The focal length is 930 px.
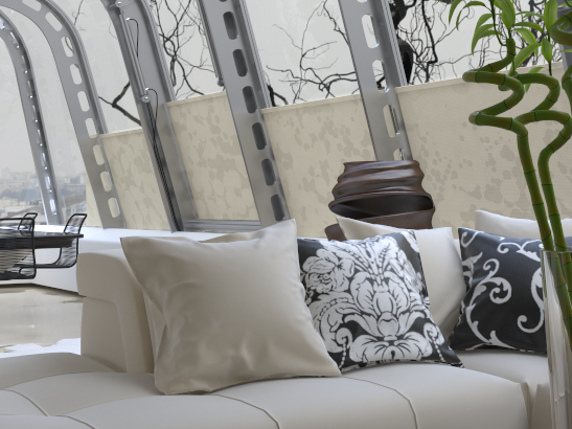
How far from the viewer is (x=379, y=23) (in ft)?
19.7

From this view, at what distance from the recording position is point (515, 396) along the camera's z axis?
2914 millimetres

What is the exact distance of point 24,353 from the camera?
618 cm

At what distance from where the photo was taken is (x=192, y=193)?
8.57m

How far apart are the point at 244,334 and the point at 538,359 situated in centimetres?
105

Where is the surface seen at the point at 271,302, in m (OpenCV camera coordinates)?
(-0.05, 0.27, 2.83)

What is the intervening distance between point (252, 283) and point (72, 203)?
342 inches

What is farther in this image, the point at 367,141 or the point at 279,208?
the point at 279,208

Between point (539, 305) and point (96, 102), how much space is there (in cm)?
726

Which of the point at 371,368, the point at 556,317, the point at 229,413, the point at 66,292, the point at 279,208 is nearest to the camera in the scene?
the point at 556,317

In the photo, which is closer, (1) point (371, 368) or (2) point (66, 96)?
(1) point (371, 368)

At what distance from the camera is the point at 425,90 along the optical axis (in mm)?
5817

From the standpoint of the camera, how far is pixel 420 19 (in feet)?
18.9

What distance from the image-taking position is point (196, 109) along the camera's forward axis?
8.05 meters

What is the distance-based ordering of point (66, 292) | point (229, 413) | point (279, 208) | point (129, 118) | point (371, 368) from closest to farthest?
point (229, 413), point (371, 368), point (279, 208), point (129, 118), point (66, 292)

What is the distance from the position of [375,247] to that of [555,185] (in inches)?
94.1

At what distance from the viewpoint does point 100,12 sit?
352 inches

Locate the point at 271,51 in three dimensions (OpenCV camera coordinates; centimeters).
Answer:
(-11, -124, 705)

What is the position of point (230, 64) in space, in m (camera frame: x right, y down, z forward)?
(-0.43, -1.16, 7.15)

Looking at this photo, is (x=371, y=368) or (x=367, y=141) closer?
(x=371, y=368)

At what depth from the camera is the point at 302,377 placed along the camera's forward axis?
9.60ft

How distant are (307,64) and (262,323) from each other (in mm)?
4206

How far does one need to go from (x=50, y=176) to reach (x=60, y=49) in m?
2.32
